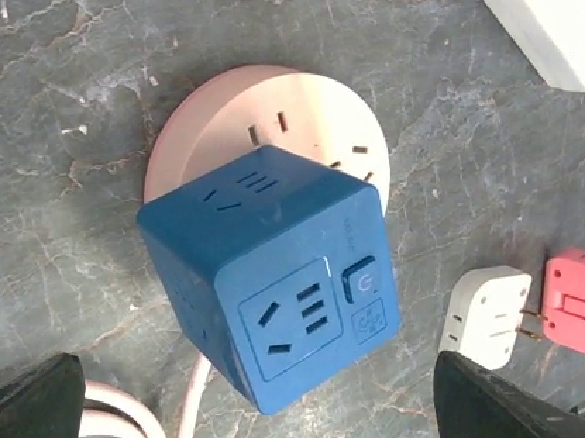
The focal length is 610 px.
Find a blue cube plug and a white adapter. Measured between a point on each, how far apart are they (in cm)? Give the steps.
Blue cube plug: pixel (264, 235), depth: about 16.9 cm
White adapter: pixel (488, 299), depth: about 35.5 cm
Offset in the image plane: about 13.3 cm
Depth offset = 35.5 - 16.9 = 18.6 cm
Distance = sqrt(offset in the image plane^2 + depth offset^2) = sqrt(13.3^2 + 18.6^2) = 22.9 cm
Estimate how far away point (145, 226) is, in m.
0.202
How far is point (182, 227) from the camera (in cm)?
18.6
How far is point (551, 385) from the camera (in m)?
0.467
